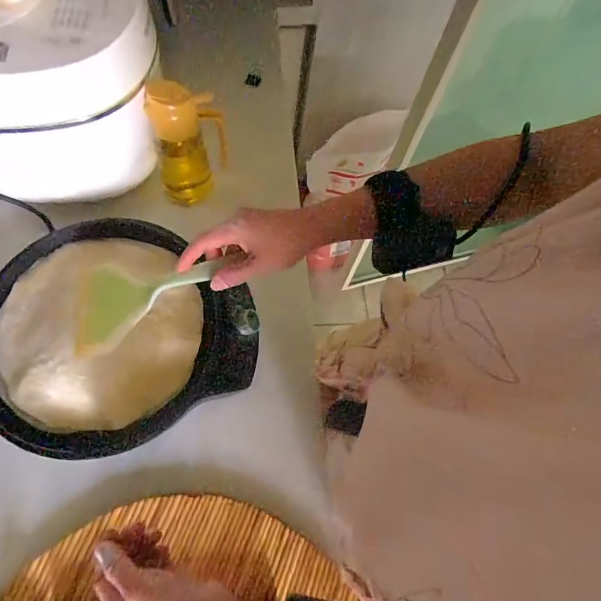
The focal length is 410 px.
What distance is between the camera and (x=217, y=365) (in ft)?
1.60

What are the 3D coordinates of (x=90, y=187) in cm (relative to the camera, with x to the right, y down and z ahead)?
(-30.0, -16.2, 54.4)

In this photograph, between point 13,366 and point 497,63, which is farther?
point 497,63

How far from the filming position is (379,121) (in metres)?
1.02

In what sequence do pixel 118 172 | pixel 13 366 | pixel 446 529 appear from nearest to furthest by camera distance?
pixel 446 529 → pixel 13 366 → pixel 118 172

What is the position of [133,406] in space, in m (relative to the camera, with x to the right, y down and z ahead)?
(-0.185, 0.113, 0.436)

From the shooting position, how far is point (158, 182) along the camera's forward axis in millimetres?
592

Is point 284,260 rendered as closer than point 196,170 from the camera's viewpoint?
Yes

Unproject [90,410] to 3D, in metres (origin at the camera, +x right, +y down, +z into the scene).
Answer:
(-0.227, 0.116, 0.423)

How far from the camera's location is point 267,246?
381 millimetres

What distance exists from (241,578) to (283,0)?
0.95 m

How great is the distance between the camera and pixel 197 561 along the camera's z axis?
41.8 cm

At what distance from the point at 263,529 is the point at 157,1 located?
0.82 metres

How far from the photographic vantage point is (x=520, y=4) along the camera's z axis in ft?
2.18

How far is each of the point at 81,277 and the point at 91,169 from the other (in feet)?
0.53

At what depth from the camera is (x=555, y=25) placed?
2.429ft

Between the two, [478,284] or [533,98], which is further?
[533,98]

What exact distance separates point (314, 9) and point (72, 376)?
857mm

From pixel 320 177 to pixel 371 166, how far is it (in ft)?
0.41

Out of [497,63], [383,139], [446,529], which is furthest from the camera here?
[383,139]

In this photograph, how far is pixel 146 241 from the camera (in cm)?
52.9

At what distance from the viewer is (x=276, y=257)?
0.39 metres

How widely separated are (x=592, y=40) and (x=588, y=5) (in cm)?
9.5
